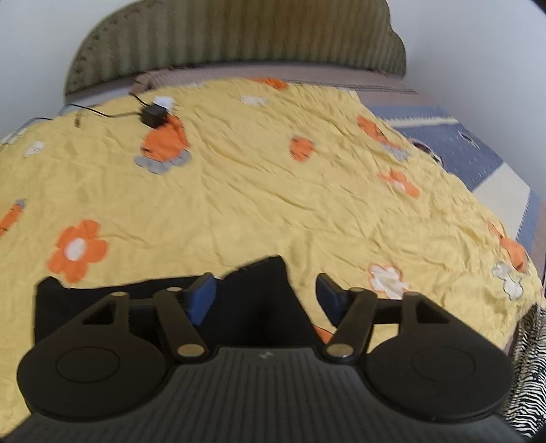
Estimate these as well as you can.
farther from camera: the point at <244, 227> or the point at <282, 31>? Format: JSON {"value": "point at <282, 31>"}
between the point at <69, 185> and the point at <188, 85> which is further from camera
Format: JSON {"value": "point at <188, 85>"}
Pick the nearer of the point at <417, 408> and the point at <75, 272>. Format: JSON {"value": "point at <417, 408>"}
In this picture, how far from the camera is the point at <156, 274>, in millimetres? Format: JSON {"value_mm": 269}
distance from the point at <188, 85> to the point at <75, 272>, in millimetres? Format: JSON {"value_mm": 626}
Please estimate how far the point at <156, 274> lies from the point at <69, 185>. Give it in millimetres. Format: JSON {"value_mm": 253}
